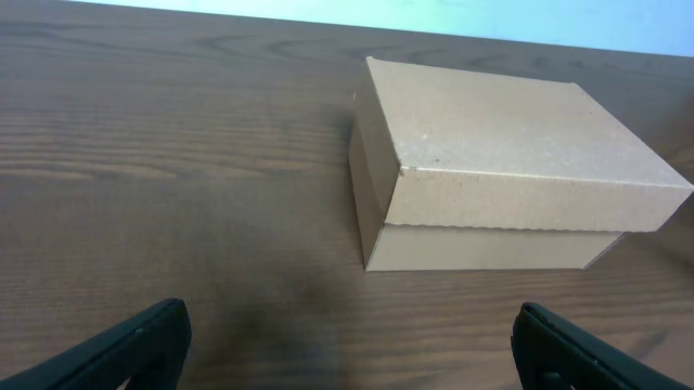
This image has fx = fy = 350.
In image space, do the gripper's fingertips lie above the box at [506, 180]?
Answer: No.
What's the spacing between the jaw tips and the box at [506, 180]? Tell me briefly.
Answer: I'd put it at 141 millimetres.
